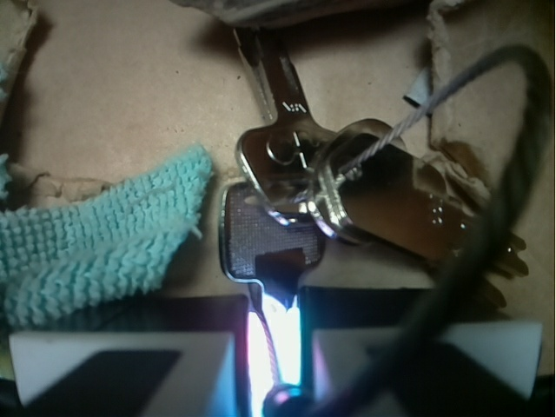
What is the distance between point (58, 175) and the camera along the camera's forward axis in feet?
0.202

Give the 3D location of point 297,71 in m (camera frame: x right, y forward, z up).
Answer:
(0.008, 0.067, 0.034)

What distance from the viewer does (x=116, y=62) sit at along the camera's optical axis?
65 mm

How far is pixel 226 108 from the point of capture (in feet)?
0.217

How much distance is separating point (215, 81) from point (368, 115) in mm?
37

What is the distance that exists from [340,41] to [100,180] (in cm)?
6.6

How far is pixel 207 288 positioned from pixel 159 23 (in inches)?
2.53

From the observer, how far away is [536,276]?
6.3cm

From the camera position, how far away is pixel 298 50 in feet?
0.223

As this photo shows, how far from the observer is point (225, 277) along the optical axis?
62 millimetres

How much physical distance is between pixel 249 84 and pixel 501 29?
67 millimetres

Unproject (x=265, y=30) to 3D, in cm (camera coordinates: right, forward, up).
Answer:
(0.0, 6.5, 4.2)

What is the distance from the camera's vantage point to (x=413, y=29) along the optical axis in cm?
6.8

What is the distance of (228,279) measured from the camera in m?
0.062

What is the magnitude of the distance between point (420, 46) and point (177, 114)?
6.2 cm

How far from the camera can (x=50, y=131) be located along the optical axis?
0.063m

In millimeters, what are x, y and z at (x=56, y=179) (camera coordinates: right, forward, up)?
(-46, 61, 7)

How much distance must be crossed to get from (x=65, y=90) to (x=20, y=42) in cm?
1.8
